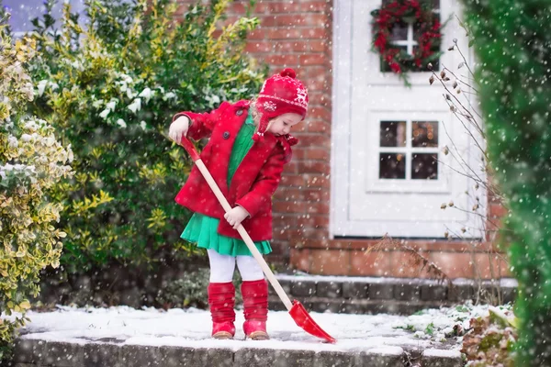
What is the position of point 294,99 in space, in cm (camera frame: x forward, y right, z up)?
(369, 10, 43)

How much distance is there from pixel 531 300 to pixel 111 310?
3356 millimetres

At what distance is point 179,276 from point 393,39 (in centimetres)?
282

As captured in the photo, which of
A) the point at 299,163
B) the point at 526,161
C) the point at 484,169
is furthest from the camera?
the point at 299,163

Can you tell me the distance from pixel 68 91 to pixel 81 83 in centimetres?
21

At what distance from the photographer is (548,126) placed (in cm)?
212

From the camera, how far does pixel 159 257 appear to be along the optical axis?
5.48 metres

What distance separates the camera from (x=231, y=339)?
3742 millimetres

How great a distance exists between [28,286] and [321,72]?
10.6ft

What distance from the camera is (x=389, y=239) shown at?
4480 millimetres

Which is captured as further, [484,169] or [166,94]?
[166,94]

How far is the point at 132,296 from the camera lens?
17.6 ft

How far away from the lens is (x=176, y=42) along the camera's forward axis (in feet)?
18.1

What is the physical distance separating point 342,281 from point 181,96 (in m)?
1.81

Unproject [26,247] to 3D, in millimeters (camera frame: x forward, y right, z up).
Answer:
(3691, -1265, -324)

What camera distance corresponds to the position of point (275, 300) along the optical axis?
541 centimetres

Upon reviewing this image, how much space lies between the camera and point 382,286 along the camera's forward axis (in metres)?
5.38

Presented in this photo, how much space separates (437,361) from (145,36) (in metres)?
3.33

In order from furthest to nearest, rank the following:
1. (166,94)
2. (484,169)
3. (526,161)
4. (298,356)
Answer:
(166,94), (484,169), (298,356), (526,161)

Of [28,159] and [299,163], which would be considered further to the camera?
[299,163]

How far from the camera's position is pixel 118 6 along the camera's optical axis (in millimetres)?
5500

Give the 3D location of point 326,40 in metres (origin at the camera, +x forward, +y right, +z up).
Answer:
(6.29, 0.44, 1.24)

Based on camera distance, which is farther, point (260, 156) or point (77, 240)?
point (77, 240)
